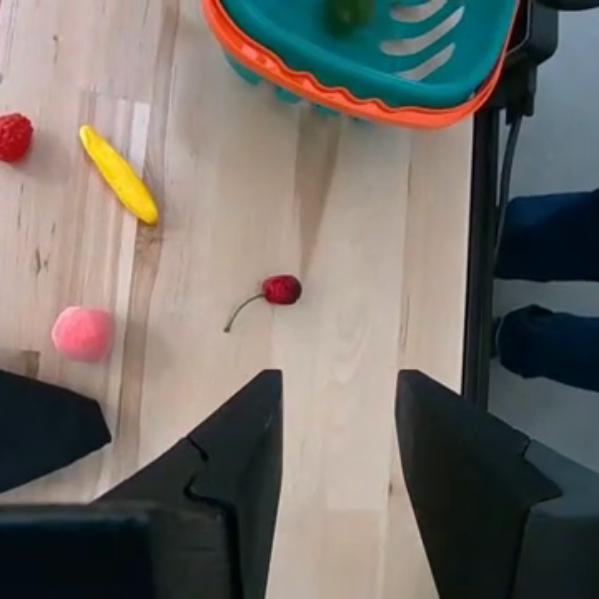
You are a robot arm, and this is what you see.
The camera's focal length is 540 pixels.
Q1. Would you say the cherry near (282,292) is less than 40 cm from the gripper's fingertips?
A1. Yes.

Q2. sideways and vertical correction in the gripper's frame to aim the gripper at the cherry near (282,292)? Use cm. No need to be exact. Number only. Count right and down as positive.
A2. (-2, 5)

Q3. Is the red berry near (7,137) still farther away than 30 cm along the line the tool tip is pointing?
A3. No.

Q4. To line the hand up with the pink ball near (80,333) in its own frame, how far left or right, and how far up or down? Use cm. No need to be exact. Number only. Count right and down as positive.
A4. (-13, 6)

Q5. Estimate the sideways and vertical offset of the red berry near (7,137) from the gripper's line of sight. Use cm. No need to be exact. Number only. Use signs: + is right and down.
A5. (-17, -4)

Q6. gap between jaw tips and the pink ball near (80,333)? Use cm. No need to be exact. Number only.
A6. 22

